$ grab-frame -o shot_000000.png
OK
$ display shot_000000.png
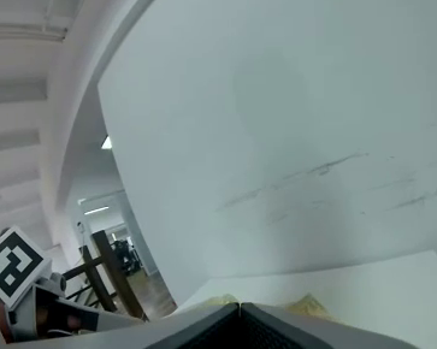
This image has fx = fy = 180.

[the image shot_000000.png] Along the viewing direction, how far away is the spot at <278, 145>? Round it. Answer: 49 centimetres
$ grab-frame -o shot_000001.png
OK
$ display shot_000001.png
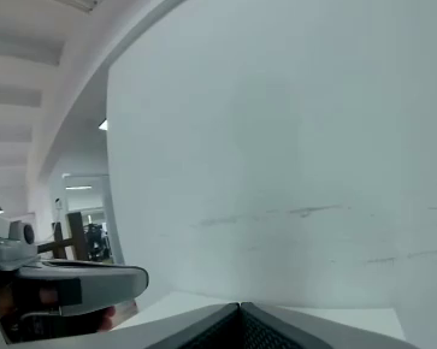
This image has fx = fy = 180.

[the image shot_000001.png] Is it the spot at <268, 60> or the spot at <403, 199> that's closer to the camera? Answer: the spot at <403, 199>
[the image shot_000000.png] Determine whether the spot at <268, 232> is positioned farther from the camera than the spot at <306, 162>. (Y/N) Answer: Y
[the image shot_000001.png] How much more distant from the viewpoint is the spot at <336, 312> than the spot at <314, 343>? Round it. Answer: 28 centimetres
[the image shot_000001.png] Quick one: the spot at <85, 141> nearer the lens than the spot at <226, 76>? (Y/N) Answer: N
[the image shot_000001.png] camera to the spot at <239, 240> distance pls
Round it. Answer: 53 centimetres
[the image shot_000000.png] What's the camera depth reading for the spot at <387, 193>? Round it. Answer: 33 centimetres
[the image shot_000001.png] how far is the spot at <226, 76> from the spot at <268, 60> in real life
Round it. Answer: 15 centimetres
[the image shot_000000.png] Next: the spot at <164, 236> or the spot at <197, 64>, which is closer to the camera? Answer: the spot at <197, 64>
